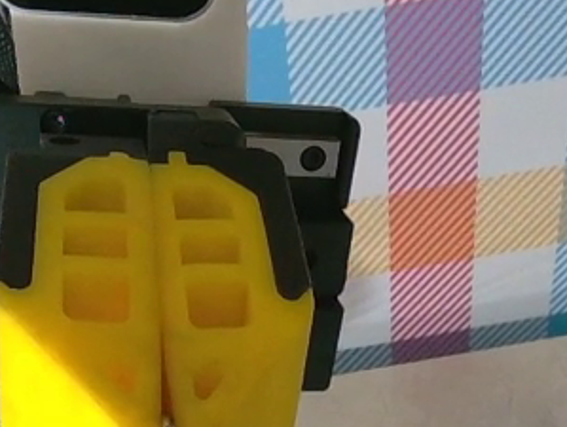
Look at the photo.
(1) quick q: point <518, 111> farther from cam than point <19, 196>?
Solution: yes
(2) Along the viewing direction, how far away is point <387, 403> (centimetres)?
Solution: roughly 71.4 cm
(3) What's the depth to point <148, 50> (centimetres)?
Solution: roughly 16.6 cm
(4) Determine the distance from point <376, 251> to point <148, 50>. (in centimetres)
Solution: roughly 63.1 cm
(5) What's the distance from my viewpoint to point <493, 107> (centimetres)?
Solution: roughly 74.3 cm
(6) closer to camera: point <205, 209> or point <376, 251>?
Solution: point <205, 209>
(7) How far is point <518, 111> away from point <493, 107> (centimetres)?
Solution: roughly 2.5 cm
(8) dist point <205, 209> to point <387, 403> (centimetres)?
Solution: roughly 61.9 cm
